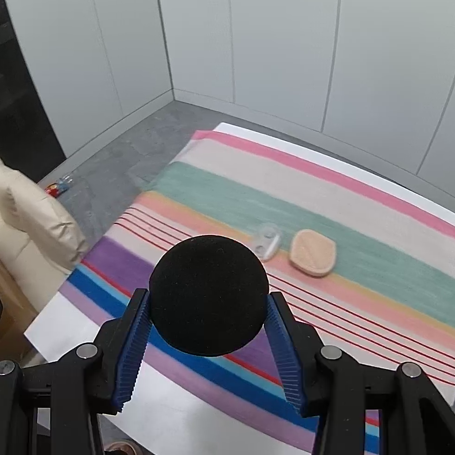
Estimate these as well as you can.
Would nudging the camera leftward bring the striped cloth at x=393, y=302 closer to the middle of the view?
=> no
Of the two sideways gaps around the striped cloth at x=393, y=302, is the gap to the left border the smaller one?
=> no
